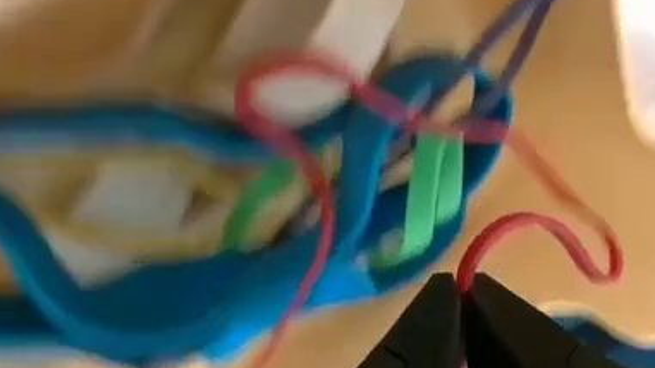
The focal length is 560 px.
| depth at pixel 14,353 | 13.4 centimeters. |
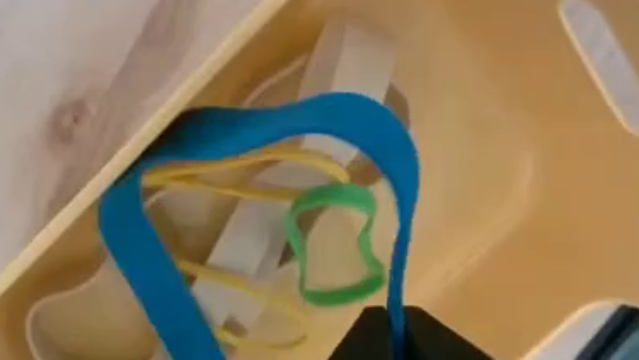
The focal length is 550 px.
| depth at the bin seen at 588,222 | 18.5 centimeters. |
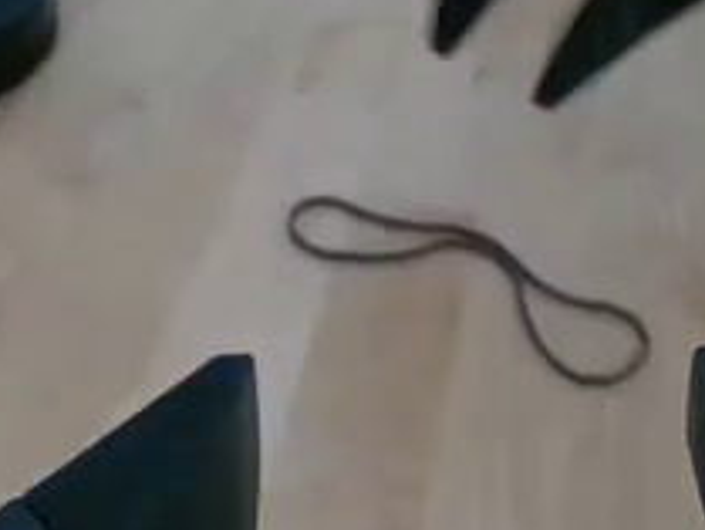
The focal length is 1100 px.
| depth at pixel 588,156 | 45.8 centimeters. |
